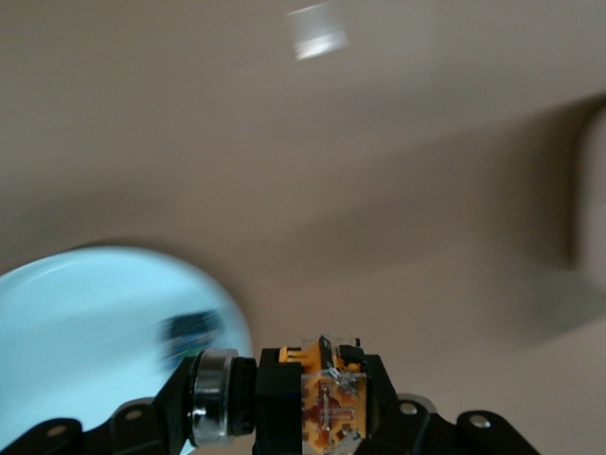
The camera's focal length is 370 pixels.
depth reading for the orange switch at pixel <324, 408> (millimetres): 131
sensor-to-spot at pixel <127, 318> distance (millimetres): 255
depth reading for the spot at pixel <305, 240> (millimetres): 284
sensor-to-spot at pixel <570, 208> distance (millimetres): 353
relative depth the spot at pixel <419, 369> wrt the spot at pixel <293, 111> (millimetres): 106
the spot at pixel <419, 369> ↔ the orange switch at pixel <324, 408> distance (millimetres): 262
the spot at pixel <334, 253> distance from lens (millimetres): 294
